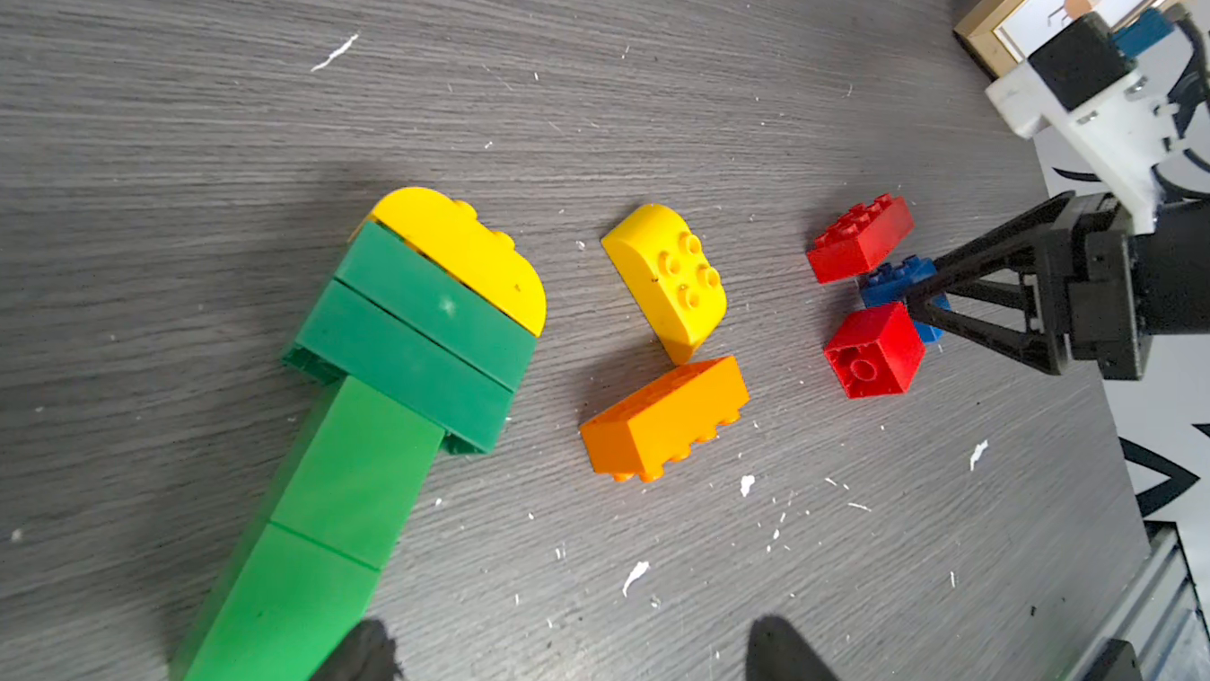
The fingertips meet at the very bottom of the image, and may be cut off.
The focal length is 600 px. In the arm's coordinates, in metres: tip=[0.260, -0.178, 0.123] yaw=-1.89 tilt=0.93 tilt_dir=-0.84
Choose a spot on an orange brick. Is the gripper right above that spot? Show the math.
Orange brick: at (643, 435)
Going straight down, the gripper lands at: (362, 589)
Gap right in the image ≈ 0.084 m
Gap up in the image ≈ 0.045 m
Image right, in the arm's axes = (cos(yaw), sin(yaw)) = (cos(-1.89), sin(-1.89)) = (-0.314, -0.949)
Image up, in the arm's axes = (-sin(yaw), cos(yaw)) = (0.949, -0.314)
Move = gap right · image right + gap up · image up = 0.084 · (-0.314, -0.949) + 0.045 · (0.949, -0.314) = (0.016, -0.094) m
Target = tip + move = (0.260, -0.178) + (0.016, -0.094) = (0.276, -0.272) m
Length of the move = √(0.016² + (-0.094)²) = 0.095 m
Lined up (within 0.02 m)? 0.095 ≥ 0.02, so no
